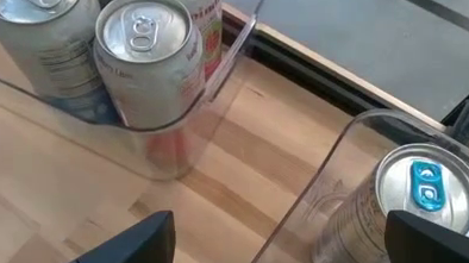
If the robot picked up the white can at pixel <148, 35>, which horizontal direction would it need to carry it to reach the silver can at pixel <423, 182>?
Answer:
Right.
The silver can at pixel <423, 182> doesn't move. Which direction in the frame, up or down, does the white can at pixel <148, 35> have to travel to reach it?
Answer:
Down.
